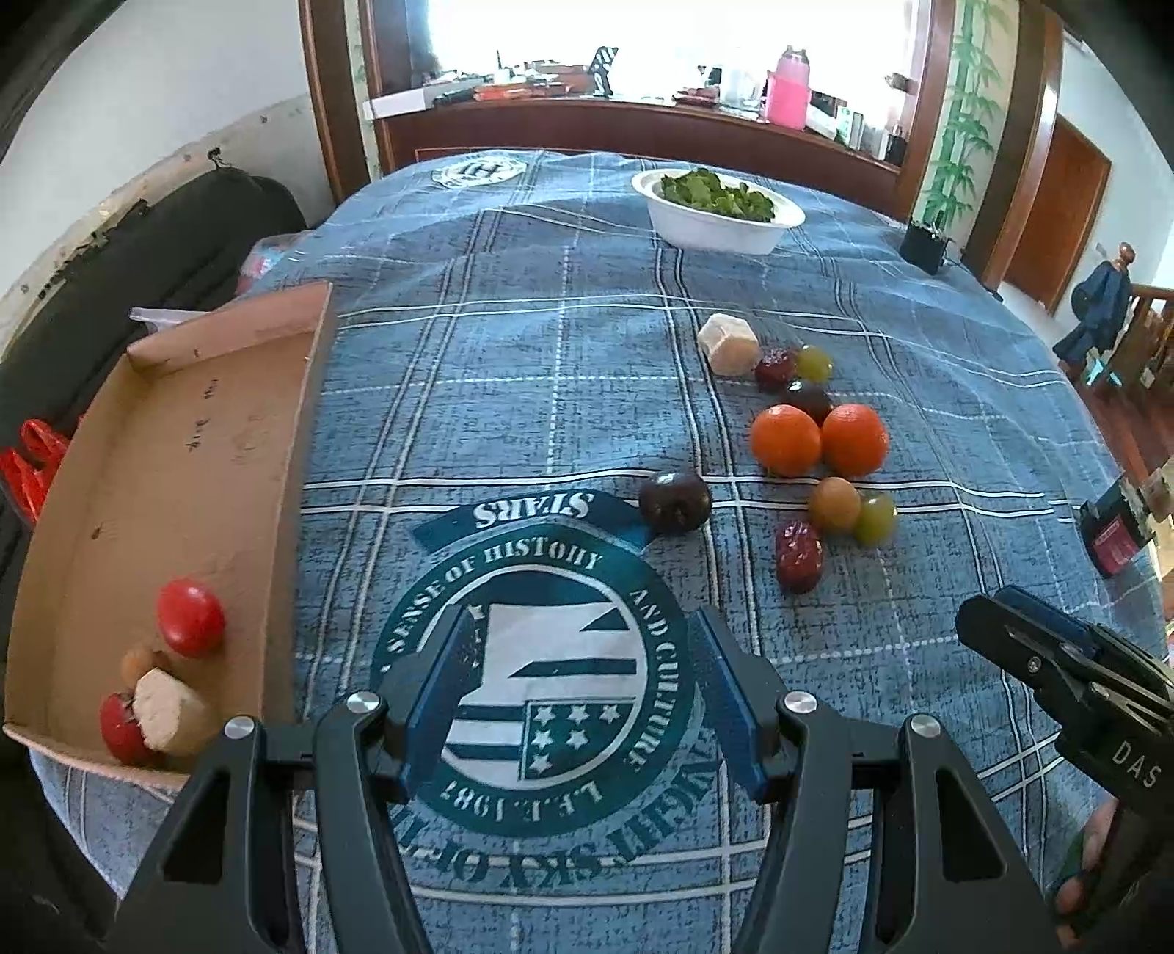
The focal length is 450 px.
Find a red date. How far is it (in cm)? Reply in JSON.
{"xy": [798, 556], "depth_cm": 15.9}
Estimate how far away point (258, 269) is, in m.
0.667
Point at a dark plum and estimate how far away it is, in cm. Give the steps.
Location: (673, 501)
Opposite edges: (640, 511), (711, 497)
Size in pixels = √((711 - 640)² + (511 - 497)²) = 72 px
Physical size ≈ 2.8 cm
Distance from the camera = focal length × physical size / size in pixels = 450 × 2.8 / 72 = 17.5 cm
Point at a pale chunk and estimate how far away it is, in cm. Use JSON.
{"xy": [728, 343], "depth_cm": 22.4}
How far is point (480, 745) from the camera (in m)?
0.133
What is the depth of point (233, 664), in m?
0.135
